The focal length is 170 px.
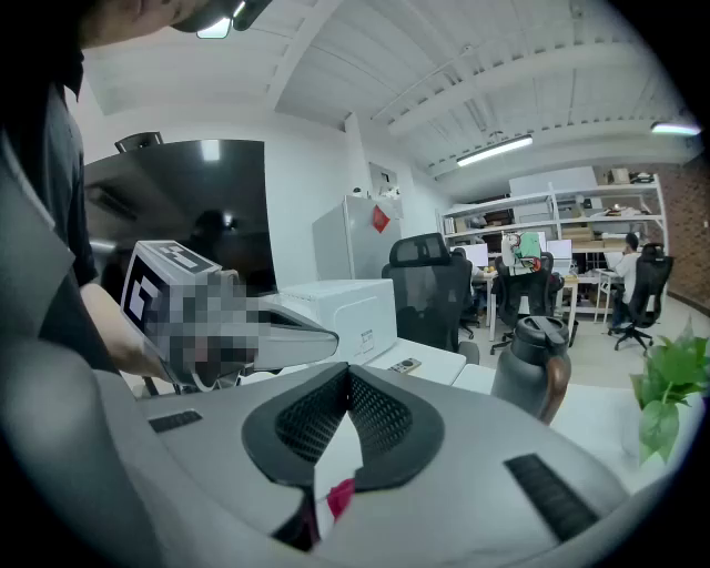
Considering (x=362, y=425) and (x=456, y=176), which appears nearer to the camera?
(x=362, y=425)

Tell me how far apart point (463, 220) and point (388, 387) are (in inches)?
136.02

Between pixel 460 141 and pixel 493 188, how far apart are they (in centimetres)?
145.0

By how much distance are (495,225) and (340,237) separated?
2.854m

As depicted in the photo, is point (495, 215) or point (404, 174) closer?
point (404, 174)

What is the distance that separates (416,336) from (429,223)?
7.799ft

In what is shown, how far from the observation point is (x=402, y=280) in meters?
0.984

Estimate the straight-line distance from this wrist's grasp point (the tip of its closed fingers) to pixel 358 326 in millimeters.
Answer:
380

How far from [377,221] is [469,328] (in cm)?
192.8

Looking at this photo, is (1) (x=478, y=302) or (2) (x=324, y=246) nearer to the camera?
(2) (x=324, y=246)

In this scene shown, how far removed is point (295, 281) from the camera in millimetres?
1328

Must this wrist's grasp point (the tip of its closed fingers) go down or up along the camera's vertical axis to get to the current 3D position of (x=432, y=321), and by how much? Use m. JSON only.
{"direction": "down", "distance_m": 0.164}

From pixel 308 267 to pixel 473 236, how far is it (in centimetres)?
305.9

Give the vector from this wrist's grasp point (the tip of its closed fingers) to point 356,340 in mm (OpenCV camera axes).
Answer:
(23, 119, 366)

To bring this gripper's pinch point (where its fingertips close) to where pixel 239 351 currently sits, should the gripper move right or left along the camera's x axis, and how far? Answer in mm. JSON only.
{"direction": "left", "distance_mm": 73}

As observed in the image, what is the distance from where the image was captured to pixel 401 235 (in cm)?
124.6

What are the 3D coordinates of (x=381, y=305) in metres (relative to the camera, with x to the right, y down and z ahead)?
(0.097, 0.080, 0.537)

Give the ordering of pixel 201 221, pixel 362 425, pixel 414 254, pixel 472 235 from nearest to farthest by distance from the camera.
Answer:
pixel 362 425 < pixel 201 221 < pixel 414 254 < pixel 472 235

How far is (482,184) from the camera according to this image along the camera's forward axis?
8.382ft

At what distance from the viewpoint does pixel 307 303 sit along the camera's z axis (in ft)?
1.477

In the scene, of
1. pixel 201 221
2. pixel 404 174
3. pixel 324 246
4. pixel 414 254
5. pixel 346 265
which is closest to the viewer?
pixel 201 221

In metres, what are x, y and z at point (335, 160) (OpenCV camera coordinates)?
(-0.163, -1.277, 1.549)

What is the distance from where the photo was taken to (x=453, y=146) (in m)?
2.067

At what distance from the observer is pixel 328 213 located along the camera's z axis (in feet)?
3.759

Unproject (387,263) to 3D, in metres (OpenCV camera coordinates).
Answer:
(0.256, -0.123, 1.155)

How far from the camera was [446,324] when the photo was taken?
78.2 cm

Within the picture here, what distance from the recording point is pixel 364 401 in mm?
82
